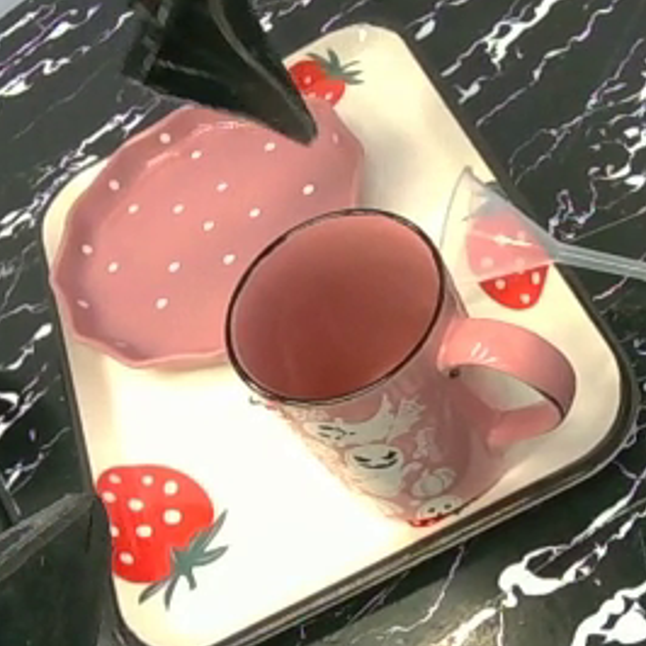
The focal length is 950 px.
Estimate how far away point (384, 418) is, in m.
0.343
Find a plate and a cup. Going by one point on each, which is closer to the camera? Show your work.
Plate: at (159, 241), depth ≈ 56.1 cm
Cup: at (353, 338), depth ≈ 39.9 cm
Depths: 39.9 < 56.1
Closer: cup
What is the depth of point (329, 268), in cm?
38.0
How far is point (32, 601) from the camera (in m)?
0.116
